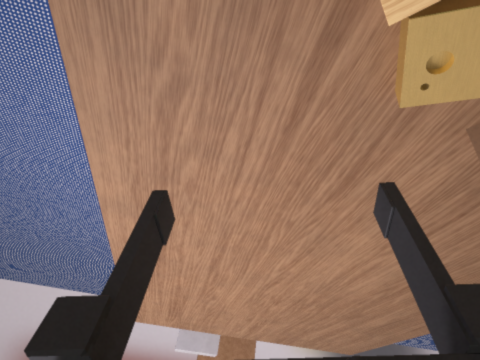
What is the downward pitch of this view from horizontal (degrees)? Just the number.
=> 37
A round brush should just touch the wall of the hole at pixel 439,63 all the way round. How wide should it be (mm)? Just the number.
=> 19
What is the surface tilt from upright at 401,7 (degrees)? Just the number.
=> 90
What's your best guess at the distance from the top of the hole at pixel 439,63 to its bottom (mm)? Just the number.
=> 7
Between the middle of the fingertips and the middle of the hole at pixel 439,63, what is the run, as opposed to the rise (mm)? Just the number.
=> 115
